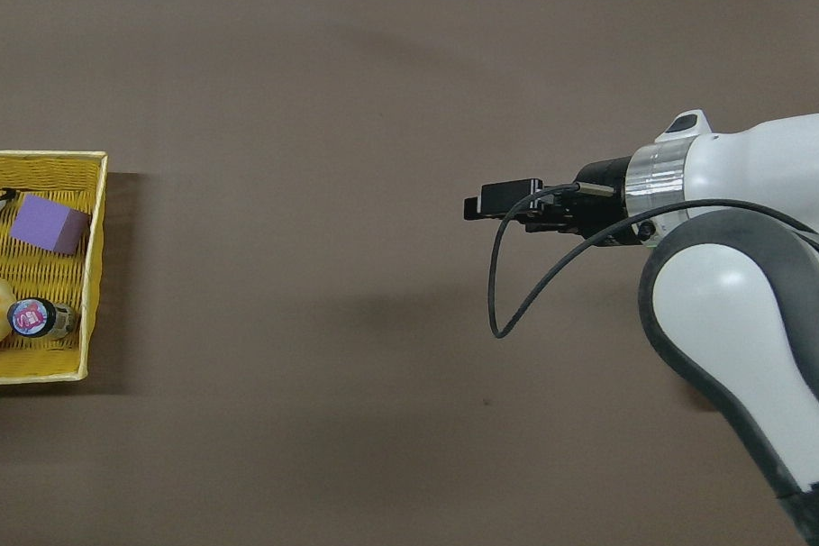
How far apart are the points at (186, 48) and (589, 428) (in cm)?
79.5
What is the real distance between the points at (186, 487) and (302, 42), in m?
0.648
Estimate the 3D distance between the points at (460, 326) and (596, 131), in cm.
34.7
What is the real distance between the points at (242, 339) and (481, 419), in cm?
34.7
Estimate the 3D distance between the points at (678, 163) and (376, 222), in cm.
48.5
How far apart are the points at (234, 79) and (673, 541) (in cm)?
88.4
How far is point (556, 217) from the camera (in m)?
0.564
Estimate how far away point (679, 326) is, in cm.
35.3
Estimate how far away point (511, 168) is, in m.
0.896
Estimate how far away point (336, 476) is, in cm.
83.1
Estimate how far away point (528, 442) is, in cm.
84.6
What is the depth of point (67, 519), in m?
0.811
